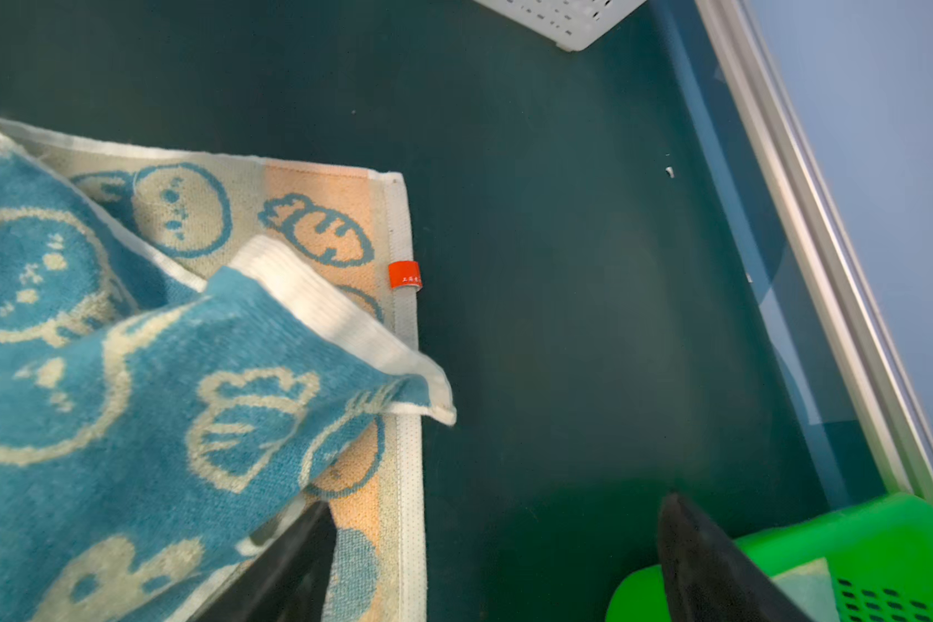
Suppose a toy car drives from the green basket at (917,605) straight to the photo's left side. Does it have to cross the middle of the photo?
Answer:
yes
If I push the green basket at (917,605) from its right side, will it move toward the centre or away from the centre of the photo?
Answer:
toward the centre
